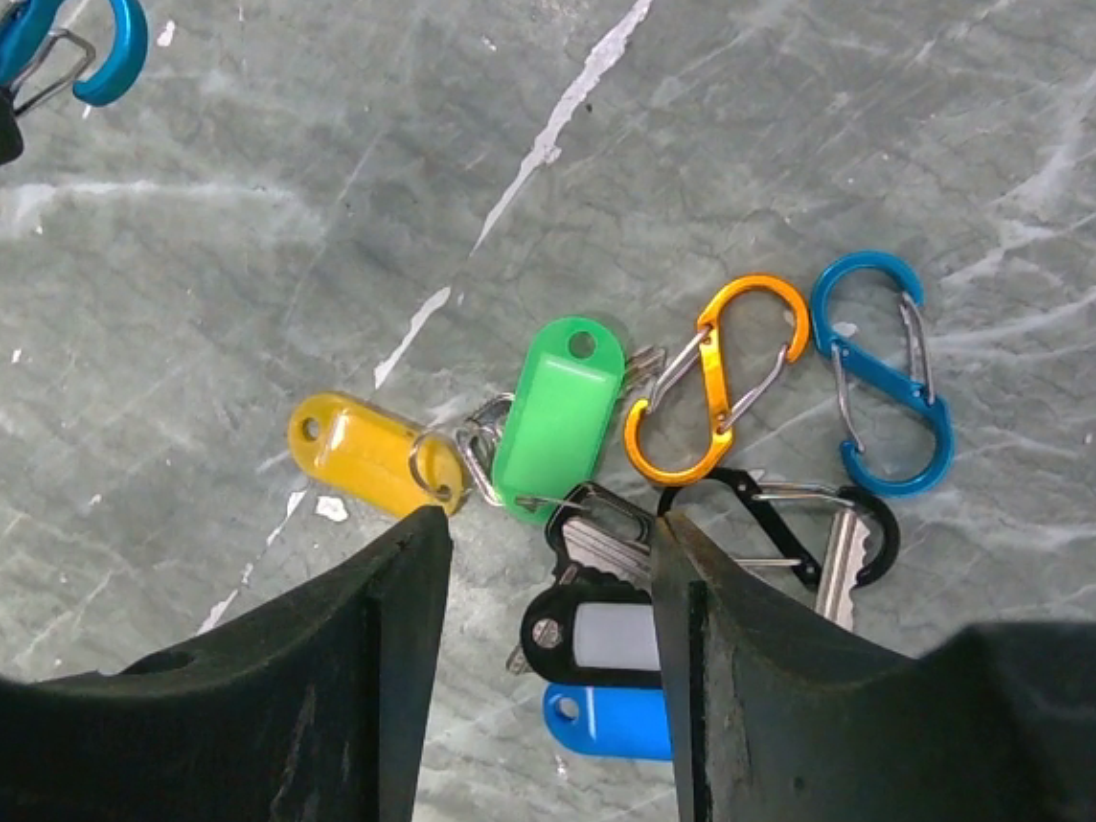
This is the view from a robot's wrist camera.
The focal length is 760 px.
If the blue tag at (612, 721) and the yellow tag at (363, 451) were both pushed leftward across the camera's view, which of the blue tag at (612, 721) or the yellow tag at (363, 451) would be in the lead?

the yellow tag

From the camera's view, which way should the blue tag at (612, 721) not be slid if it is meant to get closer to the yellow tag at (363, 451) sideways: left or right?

right

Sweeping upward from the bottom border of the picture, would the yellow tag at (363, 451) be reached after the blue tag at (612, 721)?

yes

